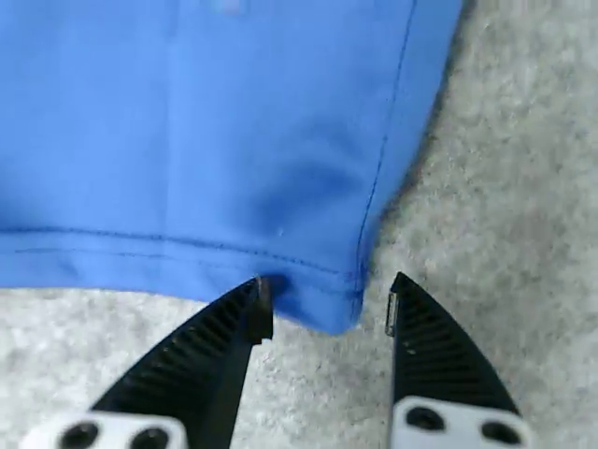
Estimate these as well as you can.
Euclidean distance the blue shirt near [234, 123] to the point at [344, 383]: 4 in
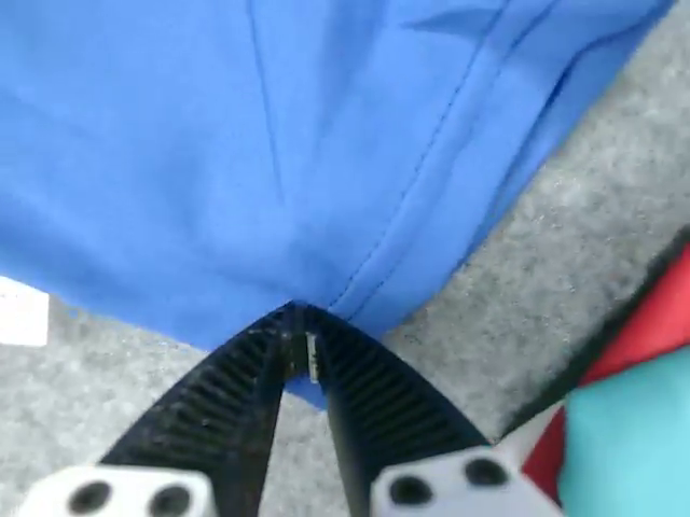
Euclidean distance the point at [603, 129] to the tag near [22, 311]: 7 in
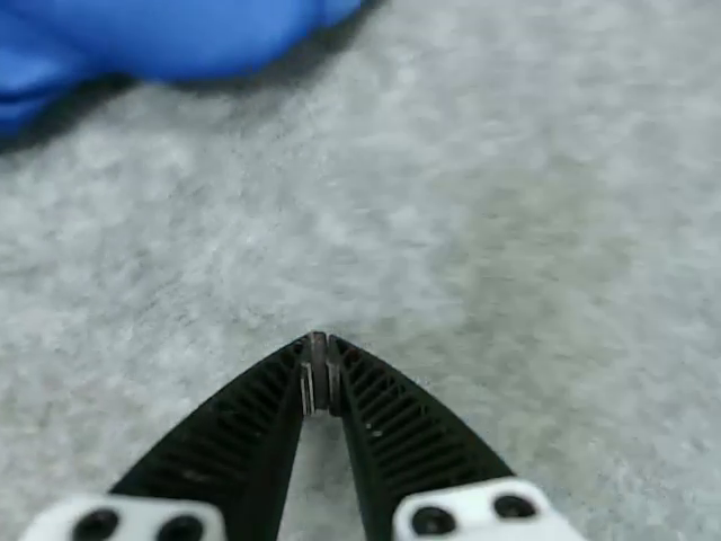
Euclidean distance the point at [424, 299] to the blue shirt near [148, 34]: 4 in
